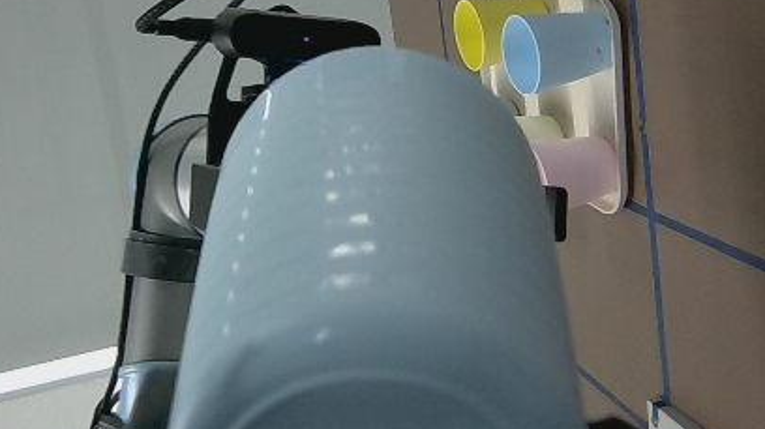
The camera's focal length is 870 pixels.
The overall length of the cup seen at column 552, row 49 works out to 10cm.
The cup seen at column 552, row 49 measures 7cm across.
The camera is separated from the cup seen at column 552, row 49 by 78cm.
